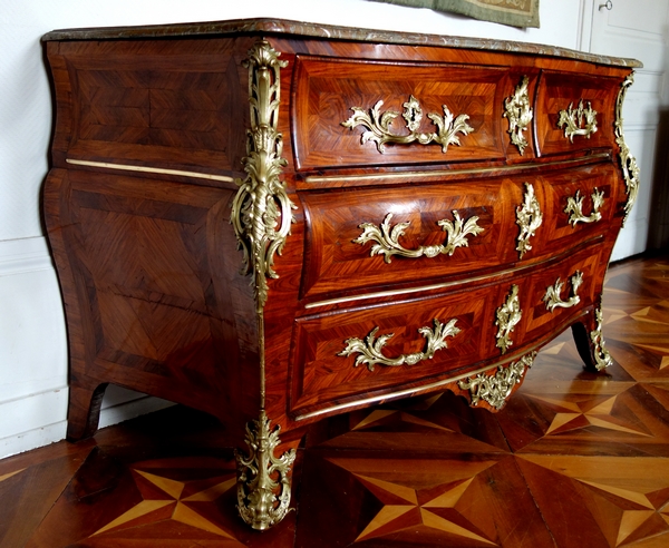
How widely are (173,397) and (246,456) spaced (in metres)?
0.21

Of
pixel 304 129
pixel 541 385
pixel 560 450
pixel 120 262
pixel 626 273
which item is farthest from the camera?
pixel 626 273

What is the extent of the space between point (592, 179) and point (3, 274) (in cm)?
134

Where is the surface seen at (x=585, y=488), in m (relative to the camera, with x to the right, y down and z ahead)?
(0.50, 0.43, 1.36)

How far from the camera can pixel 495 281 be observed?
141 centimetres

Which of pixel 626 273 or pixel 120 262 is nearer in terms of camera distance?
pixel 120 262

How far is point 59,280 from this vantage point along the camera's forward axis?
1.42m

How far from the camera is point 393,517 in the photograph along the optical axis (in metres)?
1.25

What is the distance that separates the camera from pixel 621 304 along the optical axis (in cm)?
263

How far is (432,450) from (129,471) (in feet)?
2.10

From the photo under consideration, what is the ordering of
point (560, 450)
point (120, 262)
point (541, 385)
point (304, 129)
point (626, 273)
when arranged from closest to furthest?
point (304, 129) → point (120, 262) → point (560, 450) → point (541, 385) → point (626, 273)

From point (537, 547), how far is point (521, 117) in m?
0.81

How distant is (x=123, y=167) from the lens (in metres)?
1.23

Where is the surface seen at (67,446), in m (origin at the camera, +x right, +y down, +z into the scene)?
(-0.58, 0.37, 1.49)

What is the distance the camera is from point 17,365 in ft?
4.70

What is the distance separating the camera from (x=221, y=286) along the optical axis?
1.12 metres

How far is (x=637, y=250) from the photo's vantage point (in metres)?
3.59

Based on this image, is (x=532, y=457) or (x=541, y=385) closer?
(x=532, y=457)

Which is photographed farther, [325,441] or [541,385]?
[541,385]

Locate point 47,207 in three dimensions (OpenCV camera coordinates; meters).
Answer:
(-0.57, -0.13, 1.36)

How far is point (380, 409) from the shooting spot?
171 centimetres

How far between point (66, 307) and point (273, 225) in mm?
638

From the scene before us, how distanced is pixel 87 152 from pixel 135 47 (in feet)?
0.79
